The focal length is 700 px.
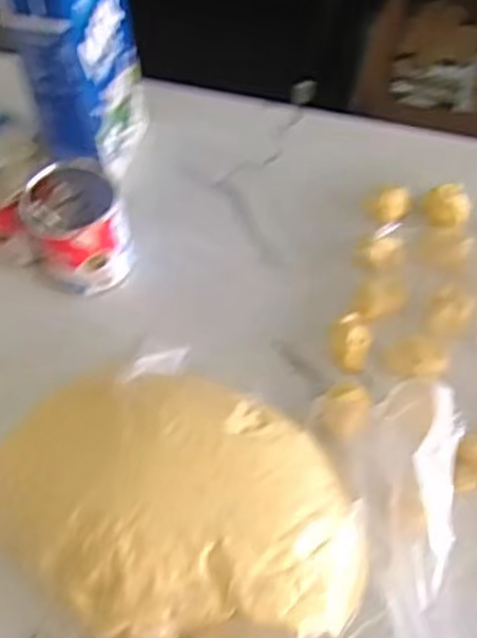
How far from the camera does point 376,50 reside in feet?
5.50

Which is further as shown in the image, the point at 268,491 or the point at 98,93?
the point at 98,93

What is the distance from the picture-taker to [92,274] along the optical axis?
0.57m

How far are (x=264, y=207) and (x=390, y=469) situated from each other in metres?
0.28

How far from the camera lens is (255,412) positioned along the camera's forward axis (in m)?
0.48

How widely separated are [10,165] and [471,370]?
38.7 cm

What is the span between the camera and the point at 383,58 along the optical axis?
1.70 meters

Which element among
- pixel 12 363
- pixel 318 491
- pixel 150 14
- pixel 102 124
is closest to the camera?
pixel 318 491

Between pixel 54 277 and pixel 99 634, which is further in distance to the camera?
pixel 54 277

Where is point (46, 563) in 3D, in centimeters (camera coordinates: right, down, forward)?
(-12.0, 15.3, 41.7)

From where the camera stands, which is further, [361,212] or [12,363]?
[361,212]

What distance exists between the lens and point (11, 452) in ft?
1.51

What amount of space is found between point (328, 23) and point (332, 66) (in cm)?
7.7

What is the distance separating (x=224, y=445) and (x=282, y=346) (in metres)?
0.14

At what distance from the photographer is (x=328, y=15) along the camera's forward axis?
1.44 m

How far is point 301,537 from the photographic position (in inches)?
16.65

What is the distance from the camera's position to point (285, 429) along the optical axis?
0.47 meters

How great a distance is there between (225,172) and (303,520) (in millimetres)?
351

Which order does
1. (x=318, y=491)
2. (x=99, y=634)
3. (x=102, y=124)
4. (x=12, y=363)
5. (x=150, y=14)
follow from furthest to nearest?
(x=150, y=14) → (x=102, y=124) → (x=12, y=363) → (x=318, y=491) → (x=99, y=634)

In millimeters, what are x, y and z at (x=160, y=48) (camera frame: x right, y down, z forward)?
(-149, -504, 1407)

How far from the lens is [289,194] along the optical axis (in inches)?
25.57

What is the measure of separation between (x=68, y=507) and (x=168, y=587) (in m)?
0.08

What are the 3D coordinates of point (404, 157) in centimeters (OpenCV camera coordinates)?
(14.6, -13.9, 65.5)
